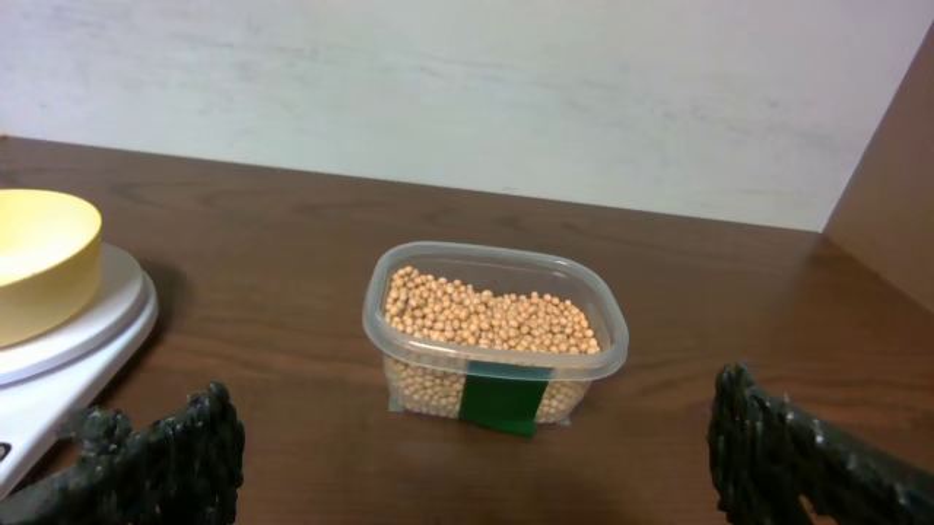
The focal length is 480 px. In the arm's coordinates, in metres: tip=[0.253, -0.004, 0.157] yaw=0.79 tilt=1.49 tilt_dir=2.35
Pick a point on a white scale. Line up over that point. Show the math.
White scale: pixel (60, 366)
Spot straight below the gripper: below the image
Offset right in the image ≈ -0.211 m
Offset up in the image ≈ 0.133 m
Image right, in the arm's axes = (cos(yaw), sin(yaw)) = (cos(0.79), sin(0.79)) = (0.704, 0.710)
Image up, in the arm's axes = (-sin(yaw), cos(yaw)) = (-0.710, 0.704)
Move = offset right · image right + offset up · image up = -0.211 · (0.704, 0.710) + 0.133 · (-0.710, 0.704) = (-0.243, -0.056) m
Target = tip + move = (0.253, -0.004) + (-0.243, -0.056) = (0.010, -0.060) m
Distance to move = √((-0.243)² + (-0.056)²) = 0.249 m
Already lined up (within 0.02 m)? 0.249 ≥ 0.02, so no
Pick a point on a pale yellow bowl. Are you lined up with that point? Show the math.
Pale yellow bowl: pixel (50, 220)
Spot straight below the gripper: below the image
Offset right in the image ≈ -0.257 m
Offset up in the image ≈ 0.207 m
Image right, in the arm's axes = (cos(yaw), sin(yaw)) = (cos(0.79), sin(0.79)) = (0.704, 0.710)
Image up, in the arm's axes = (-sin(yaw), cos(yaw)) = (-0.710, 0.704)
Move = offset right · image right + offset up · image up = -0.257 · (0.704, 0.710) + 0.207 · (-0.710, 0.704) = (-0.328, -0.037) m
Target = tip + move = (0.253, -0.004) + (-0.328, -0.037) = (-0.075, -0.041) m
Distance to move = √((-0.328)² + (-0.037)²) = 0.330 m
Lined up (within 0.02 m)? 0.330 ≥ 0.02, so no
